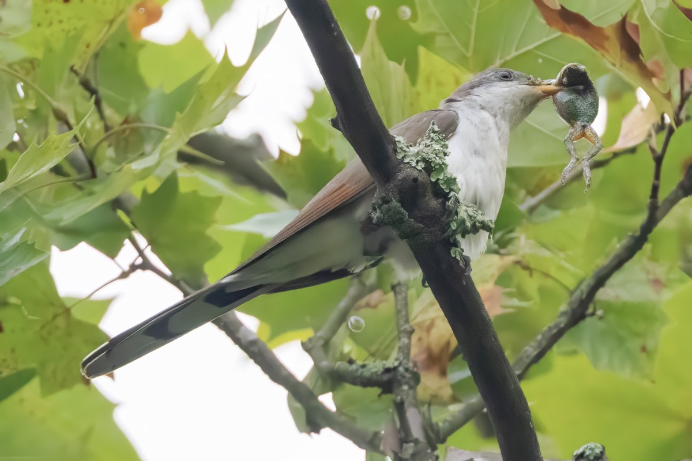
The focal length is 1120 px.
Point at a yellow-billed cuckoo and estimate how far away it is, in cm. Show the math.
Location: (348, 217)
Edges: (89, 376), (559, 89)
Size in the image = √((559 - 89)² + (376 - 89)²) = 551 px
Actual size ≈ 27.0 cm
Distance from the camera = focal length · actual size / size in the image = 1120 · 27.0 / 551 = 54.9 cm
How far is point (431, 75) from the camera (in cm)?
50.9
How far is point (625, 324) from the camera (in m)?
0.503
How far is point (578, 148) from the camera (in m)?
0.485
